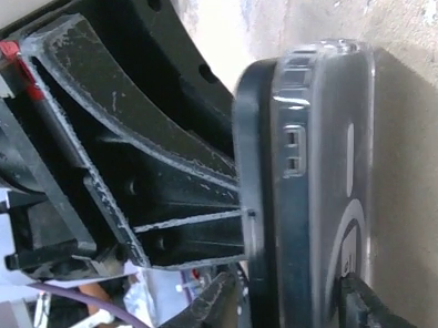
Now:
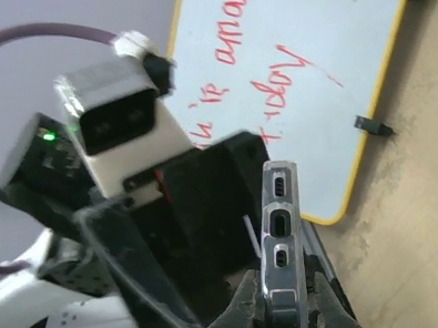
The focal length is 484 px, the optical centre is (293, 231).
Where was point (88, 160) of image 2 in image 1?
moved
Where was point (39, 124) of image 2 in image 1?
moved
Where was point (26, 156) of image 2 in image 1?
moved
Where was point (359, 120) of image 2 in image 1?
out of view
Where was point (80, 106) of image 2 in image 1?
moved
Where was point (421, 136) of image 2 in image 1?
out of view
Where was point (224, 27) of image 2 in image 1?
out of view
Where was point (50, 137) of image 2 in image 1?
moved
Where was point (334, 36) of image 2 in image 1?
out of view
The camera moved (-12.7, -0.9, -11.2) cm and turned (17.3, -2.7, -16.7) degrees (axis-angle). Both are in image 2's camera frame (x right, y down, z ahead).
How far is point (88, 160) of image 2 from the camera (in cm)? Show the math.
In image 1: it moved, so can't triangulate
Depth ~ 25.4 cm
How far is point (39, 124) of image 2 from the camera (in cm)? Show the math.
In image 1: it moved, so can't triangulate
Depth ~ 29.5 cm
